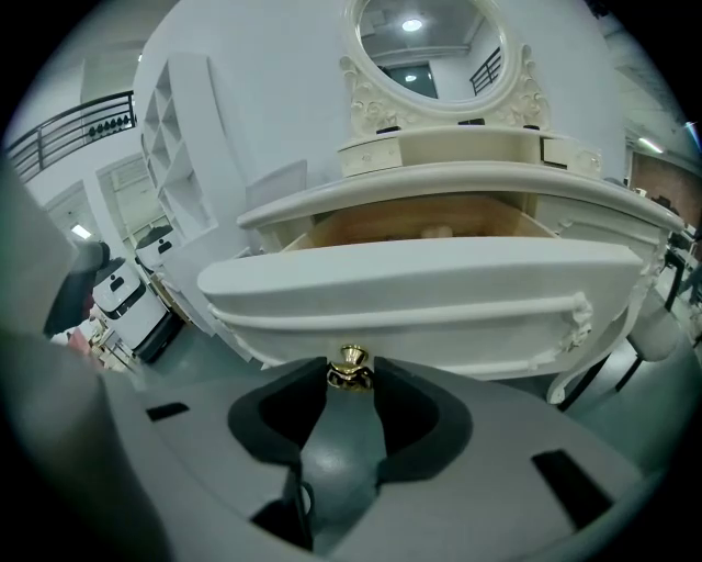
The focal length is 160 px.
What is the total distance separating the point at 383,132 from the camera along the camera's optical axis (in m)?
0.34

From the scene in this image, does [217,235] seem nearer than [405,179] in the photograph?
No

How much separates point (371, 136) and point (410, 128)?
10.3 centimetres

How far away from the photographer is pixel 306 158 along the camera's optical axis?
23.13 inches

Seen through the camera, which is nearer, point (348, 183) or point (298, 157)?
point (348, 183)

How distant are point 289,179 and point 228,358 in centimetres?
121.0

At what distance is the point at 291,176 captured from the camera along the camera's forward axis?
1.980ft

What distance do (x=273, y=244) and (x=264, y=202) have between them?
0.57 m

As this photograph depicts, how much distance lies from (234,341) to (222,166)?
97.5cm

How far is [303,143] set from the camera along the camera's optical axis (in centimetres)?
55.0

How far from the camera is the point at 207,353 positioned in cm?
102.1

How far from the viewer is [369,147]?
366mm

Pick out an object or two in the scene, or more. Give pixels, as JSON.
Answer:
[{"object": "drawer", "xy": [428, 291]}, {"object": "gold knob", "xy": [351, 368]}]

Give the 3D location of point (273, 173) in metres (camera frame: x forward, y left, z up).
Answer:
(0.643, 0.352, 0.480)

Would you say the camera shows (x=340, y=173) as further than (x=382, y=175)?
Yes

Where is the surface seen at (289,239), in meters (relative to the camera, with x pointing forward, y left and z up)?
(0.304, 0.119, 0.075)

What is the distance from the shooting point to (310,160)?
1.928ft

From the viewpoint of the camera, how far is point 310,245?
253 millimetres
